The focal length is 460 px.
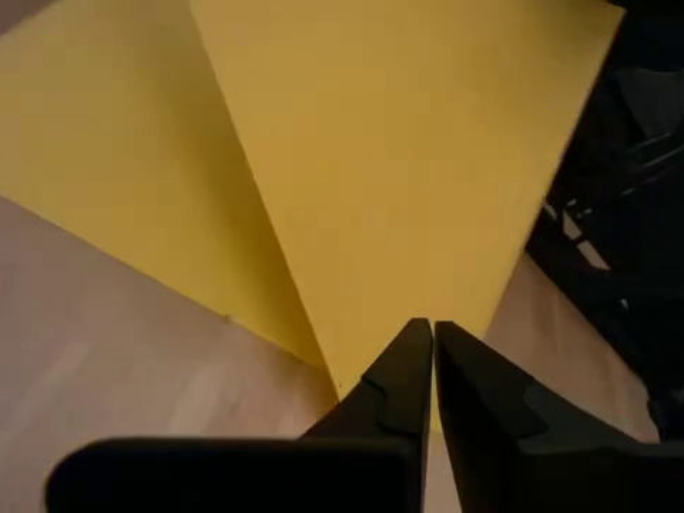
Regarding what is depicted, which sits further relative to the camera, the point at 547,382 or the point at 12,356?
the point at 547,382

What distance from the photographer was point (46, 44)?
0.678 feet

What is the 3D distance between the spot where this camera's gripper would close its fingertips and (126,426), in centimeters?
11.8

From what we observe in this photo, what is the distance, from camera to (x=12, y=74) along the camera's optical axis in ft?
0.631

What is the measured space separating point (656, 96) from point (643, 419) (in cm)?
37.6

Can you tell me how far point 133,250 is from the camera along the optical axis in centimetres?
19.4

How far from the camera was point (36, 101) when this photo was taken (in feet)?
0.635

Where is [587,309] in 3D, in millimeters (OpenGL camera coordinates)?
(284, -62, -506)

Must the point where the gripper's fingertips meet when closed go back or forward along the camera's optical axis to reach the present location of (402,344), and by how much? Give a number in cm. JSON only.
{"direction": "back", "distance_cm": 2.1}

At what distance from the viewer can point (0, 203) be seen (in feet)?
0.561

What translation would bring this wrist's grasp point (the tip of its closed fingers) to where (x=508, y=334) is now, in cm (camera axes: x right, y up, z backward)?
(11.8, -4.5, -26.6)

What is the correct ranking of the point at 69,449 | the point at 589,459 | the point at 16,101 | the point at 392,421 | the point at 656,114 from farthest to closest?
the point at 656,114 > the point at 16,101 > the point at 69,449 > the point at 392,421 > the point at 589,459

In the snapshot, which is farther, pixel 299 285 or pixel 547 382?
pixel 547 382

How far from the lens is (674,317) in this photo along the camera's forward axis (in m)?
0.522

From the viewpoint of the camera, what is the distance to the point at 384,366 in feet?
0.253

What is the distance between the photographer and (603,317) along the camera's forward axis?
1.681 feet

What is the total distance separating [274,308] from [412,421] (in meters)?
0.172

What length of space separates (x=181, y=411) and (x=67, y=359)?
43mm

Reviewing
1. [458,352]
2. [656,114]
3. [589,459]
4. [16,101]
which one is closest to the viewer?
[589,459]

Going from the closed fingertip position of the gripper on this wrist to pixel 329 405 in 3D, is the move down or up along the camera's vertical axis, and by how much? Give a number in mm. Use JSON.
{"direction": "down", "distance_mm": 52}

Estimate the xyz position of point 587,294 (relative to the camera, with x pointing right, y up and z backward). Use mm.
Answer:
(278, -43, -495)

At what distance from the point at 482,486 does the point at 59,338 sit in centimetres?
15.1

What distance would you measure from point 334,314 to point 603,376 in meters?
0.391

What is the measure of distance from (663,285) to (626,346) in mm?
99

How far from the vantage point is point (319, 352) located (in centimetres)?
23.4

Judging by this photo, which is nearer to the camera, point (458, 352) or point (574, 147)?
point (458, 352)

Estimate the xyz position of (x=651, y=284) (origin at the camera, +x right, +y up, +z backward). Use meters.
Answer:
(0.346, -0.031, -0.481)
